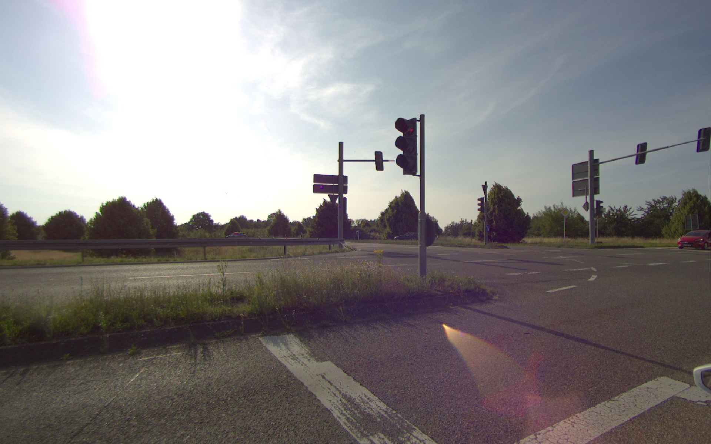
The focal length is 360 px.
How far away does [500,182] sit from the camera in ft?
160

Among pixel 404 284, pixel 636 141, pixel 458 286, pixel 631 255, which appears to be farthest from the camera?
pixel 636 141

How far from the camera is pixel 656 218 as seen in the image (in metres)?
64.1

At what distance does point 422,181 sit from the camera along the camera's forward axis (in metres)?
7.77

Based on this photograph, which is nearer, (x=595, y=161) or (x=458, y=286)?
(x=458, y=286)

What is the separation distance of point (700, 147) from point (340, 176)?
893 inches

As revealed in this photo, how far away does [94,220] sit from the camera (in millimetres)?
36306

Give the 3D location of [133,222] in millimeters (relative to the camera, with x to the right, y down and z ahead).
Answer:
(-23434, -178, 38020)

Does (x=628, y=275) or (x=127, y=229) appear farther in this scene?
(x=127, y=229)

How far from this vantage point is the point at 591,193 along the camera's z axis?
28796 mm

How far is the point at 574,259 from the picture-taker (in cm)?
1564

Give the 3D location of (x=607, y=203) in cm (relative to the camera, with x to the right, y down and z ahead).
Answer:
(4772, -384, 6967)

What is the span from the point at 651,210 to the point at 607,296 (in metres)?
77.2

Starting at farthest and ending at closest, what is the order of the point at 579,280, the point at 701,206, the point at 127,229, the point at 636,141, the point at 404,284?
the point at 701,206
the point at 127,229
the point at 636,141
the point at 579,280
the point at 404,284

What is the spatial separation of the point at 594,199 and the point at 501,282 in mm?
24365

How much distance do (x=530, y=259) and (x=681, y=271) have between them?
4.83m

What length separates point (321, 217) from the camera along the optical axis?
65.4 meters

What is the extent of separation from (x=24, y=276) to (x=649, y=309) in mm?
13601

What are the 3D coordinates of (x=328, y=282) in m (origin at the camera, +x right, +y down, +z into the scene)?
(-0.53, 0.98, 6.49)

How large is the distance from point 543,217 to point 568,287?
60.0m

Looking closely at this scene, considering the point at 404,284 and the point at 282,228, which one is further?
the point at 282,228

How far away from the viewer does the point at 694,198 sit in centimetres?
5338

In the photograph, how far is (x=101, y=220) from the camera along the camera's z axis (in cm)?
3623
